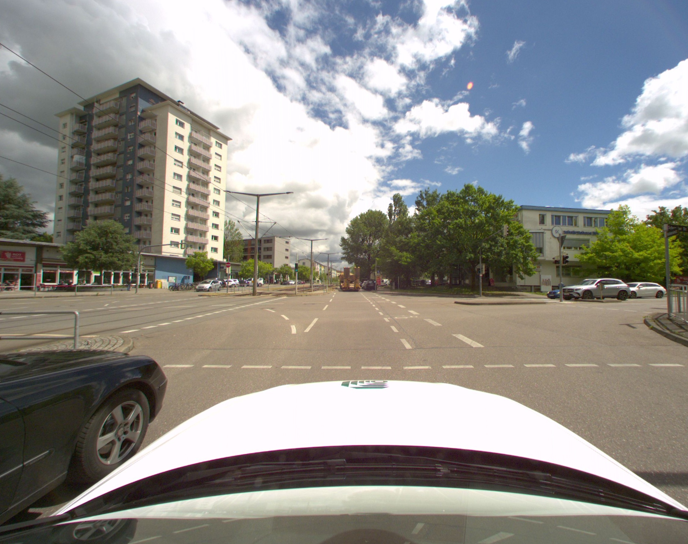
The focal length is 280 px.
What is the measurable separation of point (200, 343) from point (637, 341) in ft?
32.8

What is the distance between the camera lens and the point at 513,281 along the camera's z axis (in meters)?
35.9

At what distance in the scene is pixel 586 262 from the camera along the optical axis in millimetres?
35552

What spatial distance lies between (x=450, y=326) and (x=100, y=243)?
44.4 metres

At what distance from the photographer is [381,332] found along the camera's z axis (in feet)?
26.2

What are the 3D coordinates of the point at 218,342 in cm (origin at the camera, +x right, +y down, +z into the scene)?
(-300, 166, 701)

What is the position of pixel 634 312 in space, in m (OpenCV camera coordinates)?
(11.52, 1.59, 10.57)

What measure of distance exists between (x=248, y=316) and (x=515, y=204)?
2984 centimetres

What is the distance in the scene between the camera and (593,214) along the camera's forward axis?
34.8 meters

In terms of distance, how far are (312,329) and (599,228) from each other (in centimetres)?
4340

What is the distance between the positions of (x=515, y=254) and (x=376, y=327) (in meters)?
24.4

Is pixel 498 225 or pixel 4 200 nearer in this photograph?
pixel 498 225

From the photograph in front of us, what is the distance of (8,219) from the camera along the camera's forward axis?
51.6m

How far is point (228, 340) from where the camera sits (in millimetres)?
7237

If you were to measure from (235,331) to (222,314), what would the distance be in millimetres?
4707

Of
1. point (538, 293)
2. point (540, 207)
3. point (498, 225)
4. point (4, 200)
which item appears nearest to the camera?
point (498, 225)

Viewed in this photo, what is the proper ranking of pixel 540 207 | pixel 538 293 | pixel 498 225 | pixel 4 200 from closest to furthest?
pixel 498 225, pixel 538 293, pixel 540 207, pixel 4 200

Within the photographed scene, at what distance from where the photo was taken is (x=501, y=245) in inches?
1084

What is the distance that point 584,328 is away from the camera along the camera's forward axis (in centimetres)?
758

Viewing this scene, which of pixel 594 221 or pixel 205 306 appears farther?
pixel 594 221

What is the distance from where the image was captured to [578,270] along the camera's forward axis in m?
34.1

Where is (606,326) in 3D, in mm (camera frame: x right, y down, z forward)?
(7579, 1562, 7767)

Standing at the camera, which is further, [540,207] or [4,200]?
[4,200]
